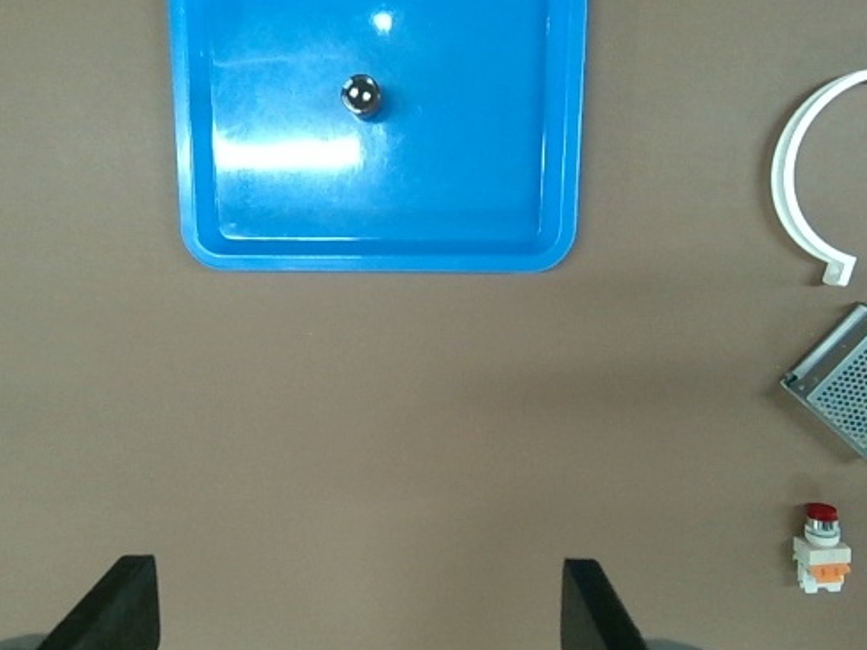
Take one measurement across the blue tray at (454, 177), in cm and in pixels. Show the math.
Actual size ~ 33.5 cm
Edges: (174, 102), (582, 102)
Size in pixels = 582 - 174 = 408 px
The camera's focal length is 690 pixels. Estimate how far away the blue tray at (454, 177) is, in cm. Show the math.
Distance from the camera = focal length * actual size / size in pixels = 690 * 33.5 / 408 = 56.7 cm
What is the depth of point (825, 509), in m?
0.628
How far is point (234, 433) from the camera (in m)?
0.646
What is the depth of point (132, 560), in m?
0.146
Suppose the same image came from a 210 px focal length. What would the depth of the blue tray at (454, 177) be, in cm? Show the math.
Distance from the camera = focal length * actual size / size in pixels = 210 * 33.5 / 408 = 17.2 cm
